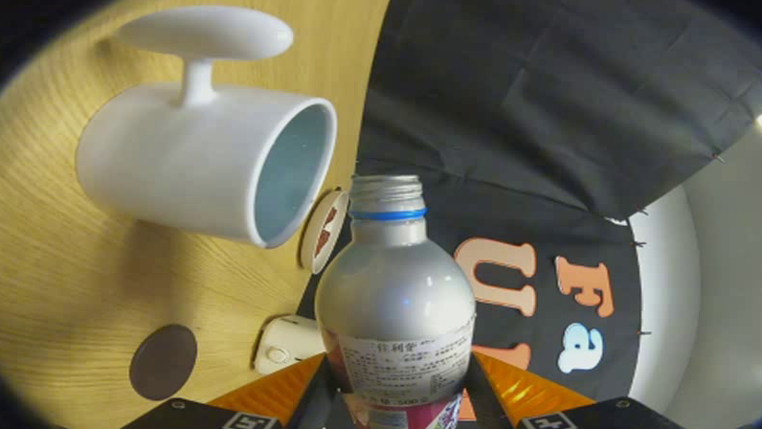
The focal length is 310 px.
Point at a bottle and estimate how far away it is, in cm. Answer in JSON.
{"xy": [393, 303], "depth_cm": 10.1}
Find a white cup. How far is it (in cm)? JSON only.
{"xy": [203, 168], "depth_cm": 7.5}
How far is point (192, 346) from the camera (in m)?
0.238
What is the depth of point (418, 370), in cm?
10.6
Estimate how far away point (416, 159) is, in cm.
99.2
